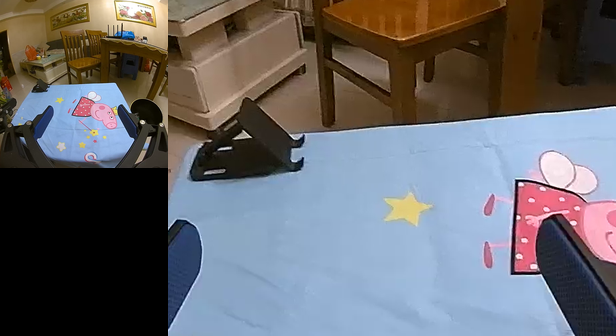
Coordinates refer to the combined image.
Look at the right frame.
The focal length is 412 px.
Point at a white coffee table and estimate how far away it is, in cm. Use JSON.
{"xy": [181, 27], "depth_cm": 117.3}
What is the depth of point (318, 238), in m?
0.391
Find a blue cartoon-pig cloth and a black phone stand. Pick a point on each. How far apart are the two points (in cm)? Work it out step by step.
Blue cartoon-pig cloth: at (364, 282), depth ≈ 34.1 cm
Black phone stand: at (245, 151), depth ≈ 50.7 cm
Offset across the image ≈ 18.2 cm
Depth offset = 50.7 - 34.1 = 16.6 cm
Distance = √(offset across the image² + depth offset²) = √(18.2² + 16.6²) = 24.6 cm
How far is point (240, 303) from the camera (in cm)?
32.6
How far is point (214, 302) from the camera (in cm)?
32.6
